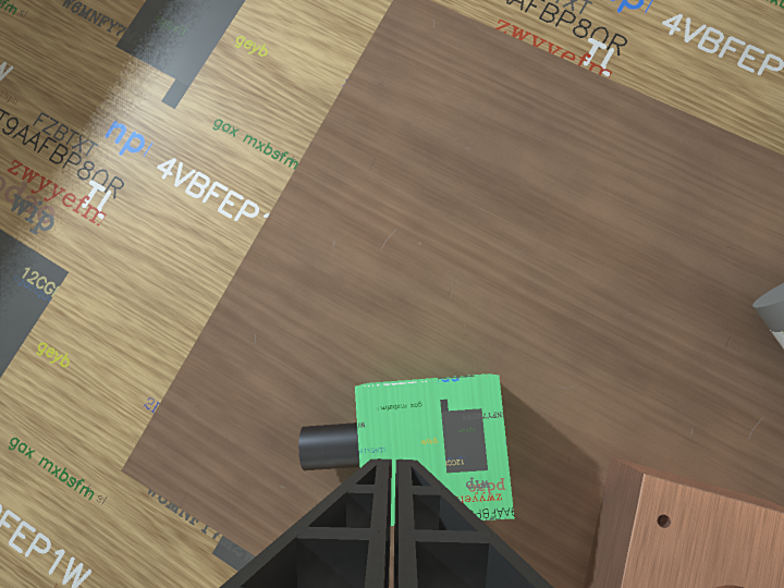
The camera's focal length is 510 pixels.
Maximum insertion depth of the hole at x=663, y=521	1 cm
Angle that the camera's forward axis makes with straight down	9°
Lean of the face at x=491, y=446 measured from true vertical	90°
